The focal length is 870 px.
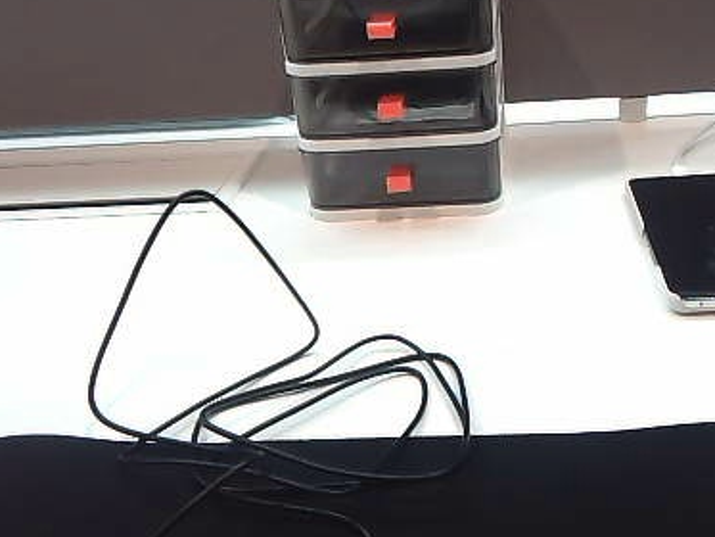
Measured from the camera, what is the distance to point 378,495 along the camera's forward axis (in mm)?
339

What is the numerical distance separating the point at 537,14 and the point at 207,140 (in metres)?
0.298

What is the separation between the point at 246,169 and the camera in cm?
68.9

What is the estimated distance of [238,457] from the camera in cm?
37.3

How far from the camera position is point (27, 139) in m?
0.814

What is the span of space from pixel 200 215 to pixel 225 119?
159 millimetres

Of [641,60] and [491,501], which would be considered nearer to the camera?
[491,501]

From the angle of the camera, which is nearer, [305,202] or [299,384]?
[299,384]

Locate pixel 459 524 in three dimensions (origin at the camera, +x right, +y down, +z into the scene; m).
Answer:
(0.037, 0.094, 0.320)

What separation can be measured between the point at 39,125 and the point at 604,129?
474 millimetres

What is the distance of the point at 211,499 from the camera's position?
1.156ft

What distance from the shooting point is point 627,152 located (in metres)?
0.628

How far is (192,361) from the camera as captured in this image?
17.93 inches

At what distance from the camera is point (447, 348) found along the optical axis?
0.432m

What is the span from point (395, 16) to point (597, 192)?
18.0 centimetres

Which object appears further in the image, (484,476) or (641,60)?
(641,60)

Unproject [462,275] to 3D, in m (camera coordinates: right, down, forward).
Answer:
(0.060, 0.004, 0.497)

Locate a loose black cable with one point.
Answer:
[261, 396]
